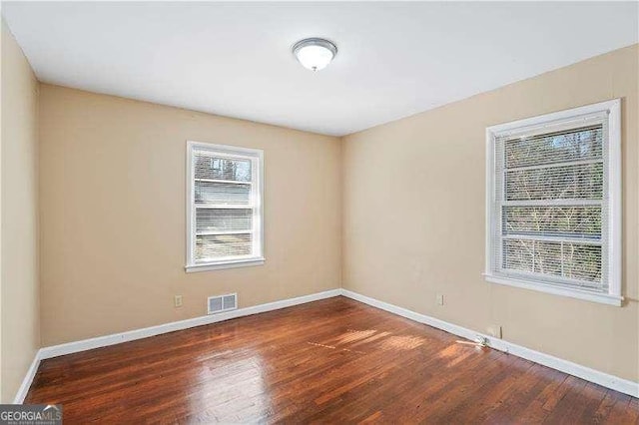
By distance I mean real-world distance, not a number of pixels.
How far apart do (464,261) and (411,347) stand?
3.50ft

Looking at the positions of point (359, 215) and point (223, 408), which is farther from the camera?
point (359, 215)

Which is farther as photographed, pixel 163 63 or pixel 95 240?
pixel 95 240

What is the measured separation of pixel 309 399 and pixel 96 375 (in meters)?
1.80

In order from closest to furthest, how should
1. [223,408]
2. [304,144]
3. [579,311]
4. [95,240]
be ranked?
[223,408], [579,311], [95,240], [304,144]

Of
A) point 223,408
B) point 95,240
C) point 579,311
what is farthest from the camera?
point 95,240

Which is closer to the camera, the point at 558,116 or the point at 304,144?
the point at 558,116

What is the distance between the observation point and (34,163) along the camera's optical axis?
2682mm

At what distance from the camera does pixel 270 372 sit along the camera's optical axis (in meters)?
2.61

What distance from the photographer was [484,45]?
90.2 inches

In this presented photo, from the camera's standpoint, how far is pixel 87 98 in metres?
3.07

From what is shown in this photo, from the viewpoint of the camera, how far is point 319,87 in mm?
3053

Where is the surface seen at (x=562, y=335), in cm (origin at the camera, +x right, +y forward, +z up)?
(205, 263, -104)

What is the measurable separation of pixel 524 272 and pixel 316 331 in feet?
7.19

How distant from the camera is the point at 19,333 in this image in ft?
7.22

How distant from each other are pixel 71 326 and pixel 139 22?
2794 millimetres

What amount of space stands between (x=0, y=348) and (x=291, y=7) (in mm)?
2637

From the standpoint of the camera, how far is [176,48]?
2.32 metres

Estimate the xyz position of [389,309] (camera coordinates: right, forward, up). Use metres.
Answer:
(0.94, 4.18, -1.30)

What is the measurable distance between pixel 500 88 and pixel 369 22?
1.77 metres

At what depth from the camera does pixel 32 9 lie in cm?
187

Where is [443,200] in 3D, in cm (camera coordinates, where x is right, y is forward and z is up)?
(141, 354, 14)

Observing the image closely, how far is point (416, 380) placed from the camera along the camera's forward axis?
249 cm
